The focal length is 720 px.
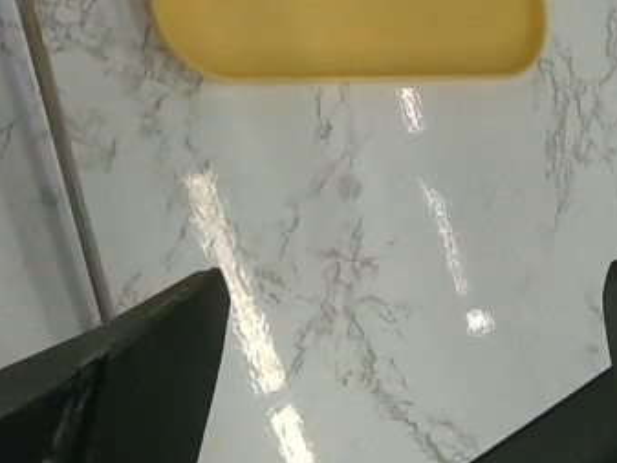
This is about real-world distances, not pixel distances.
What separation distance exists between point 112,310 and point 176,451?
199 mm

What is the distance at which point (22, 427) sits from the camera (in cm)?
8.0

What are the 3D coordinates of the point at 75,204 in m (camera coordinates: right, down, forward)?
(-0.093, -0.012, 0.308)

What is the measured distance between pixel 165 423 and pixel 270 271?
0.22m

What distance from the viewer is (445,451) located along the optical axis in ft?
1.28

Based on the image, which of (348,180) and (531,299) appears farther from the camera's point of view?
(531,299)

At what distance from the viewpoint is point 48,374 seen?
0.10 metres

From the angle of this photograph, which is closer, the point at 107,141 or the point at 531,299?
the point at 107,141

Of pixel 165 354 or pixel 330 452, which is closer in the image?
pixel 165 354

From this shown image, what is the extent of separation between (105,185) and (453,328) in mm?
193

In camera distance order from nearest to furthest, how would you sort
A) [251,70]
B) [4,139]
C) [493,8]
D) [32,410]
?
[32,410], [4,139], [251,70], [493,8]

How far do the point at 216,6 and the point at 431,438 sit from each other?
244mm

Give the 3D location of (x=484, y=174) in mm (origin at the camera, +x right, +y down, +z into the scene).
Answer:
(99, -32, 394)

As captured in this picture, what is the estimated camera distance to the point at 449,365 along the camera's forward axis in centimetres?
38.9

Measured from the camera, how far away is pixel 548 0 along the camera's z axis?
41.0 cm

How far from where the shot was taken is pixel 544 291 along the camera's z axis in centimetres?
41.6

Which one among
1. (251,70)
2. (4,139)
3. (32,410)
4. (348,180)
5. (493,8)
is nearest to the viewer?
(32,410)

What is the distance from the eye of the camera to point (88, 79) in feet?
1.01

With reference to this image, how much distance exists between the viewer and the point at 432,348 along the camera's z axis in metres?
0.38

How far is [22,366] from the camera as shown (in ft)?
0.33

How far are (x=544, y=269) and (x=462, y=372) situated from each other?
8.1 cm

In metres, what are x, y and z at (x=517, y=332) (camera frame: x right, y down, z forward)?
(0.121, 0.059, 0.408)

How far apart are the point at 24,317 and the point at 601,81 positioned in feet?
1.13
